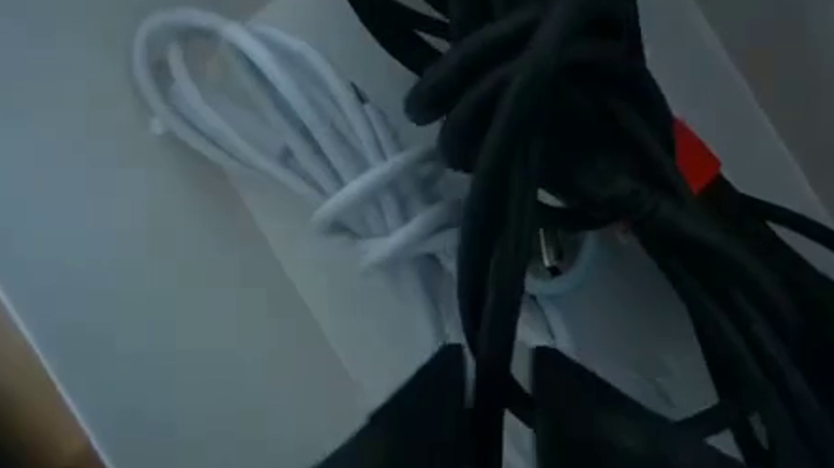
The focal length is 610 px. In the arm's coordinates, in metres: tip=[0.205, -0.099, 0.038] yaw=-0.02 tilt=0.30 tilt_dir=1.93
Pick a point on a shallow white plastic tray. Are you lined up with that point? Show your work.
Shallow white plastic tray: at (207, 321)
Going straight down, the gripper lands at: (512, 329)
Offset right in the picture ≈ -0.068 m
Offset up in the picture ≈ 0.007 m
Picture right, in the arm's axes = (cos(yaw), sin(yaw)) = (cos(-0.02), sin(-0.02)) = (1.000, -0.020)
Picture up, in the arm's axes = (-sin(yaw), cos(yaw)) = (0.020, 1.000)
Move = offset right × picture right + offset up × picture up = -0.068 × (1.000, -0.020) + 0.007 × (0.020, 1.000) = (-0.068, 0.008) m
Goal = tip + move = (0.205, -0.099) + (-0.068, 0.008) = (0.137, -0.091) m
Length of the move = √((-0.068)² + 0.008²) = 0.068 m
Lined up (within 0.02 m)? 0.068 ≥ 0.02, so no
